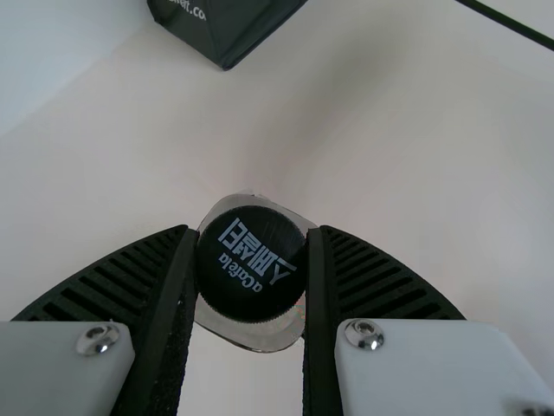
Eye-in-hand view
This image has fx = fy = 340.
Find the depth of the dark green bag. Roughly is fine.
It's about 378 mm away.
